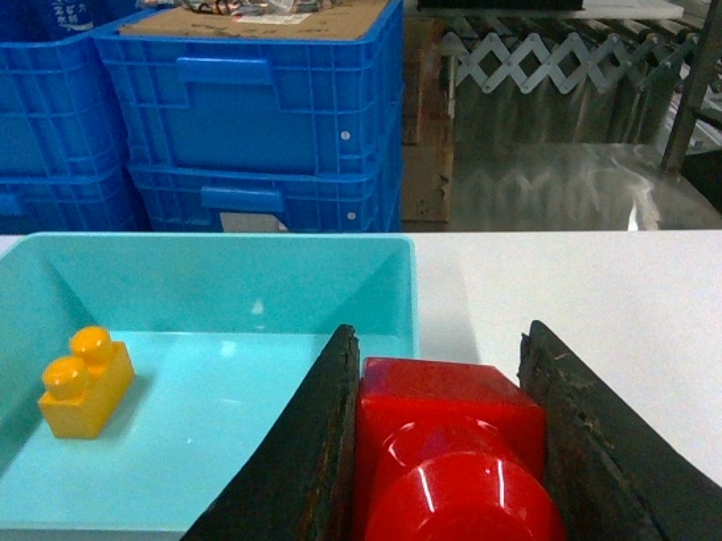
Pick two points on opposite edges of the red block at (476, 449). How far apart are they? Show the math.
Actual size ≈ 3.0 cm
Endpoints: (356, 449), (544, 449)
Apparent size = 544 - 356 = 188 px
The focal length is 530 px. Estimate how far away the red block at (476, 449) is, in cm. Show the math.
Distance = focal length × actual size / apparent size = 530 × 3.0 / 188 = 8.5 cm
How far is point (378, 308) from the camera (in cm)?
45.4
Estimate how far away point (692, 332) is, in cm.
49.3
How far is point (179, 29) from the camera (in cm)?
65.7
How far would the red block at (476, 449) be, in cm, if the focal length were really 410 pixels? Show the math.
Distance = focal length × actual size / apparent size = 410 × 3.0 / 188 = 6.5 cm
